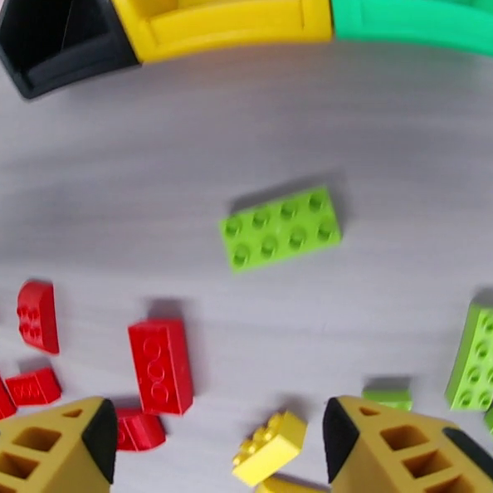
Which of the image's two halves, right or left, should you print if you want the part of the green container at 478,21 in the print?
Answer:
Right
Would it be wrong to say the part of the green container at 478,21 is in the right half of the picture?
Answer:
No
